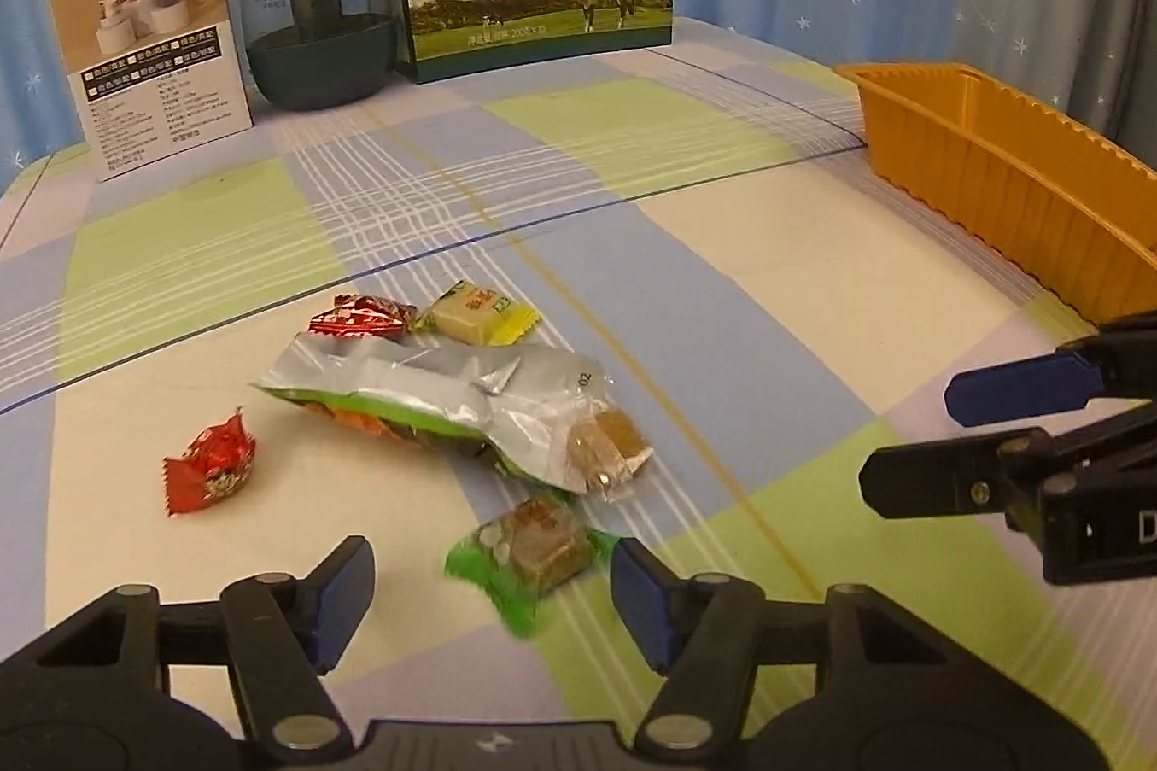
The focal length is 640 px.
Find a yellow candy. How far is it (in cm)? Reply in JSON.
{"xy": [479, 315], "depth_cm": 23.8}
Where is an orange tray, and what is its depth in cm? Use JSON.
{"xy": [1023, 178], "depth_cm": 22.7}
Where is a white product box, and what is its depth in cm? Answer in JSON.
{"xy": [155, 47], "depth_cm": 37.0}
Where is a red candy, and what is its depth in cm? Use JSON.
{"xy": [211, 463], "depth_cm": 18.2}
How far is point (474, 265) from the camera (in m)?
0.278
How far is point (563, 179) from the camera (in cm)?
33.4
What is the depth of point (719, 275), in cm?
26.5
